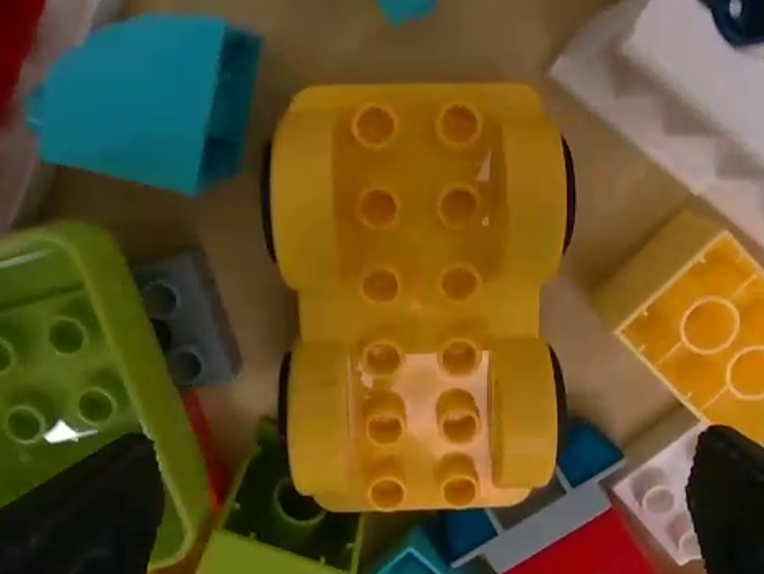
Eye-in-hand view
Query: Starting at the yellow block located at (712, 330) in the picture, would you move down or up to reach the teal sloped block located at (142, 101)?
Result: up
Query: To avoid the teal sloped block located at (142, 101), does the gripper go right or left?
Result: right
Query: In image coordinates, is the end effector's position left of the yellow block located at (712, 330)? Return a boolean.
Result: true
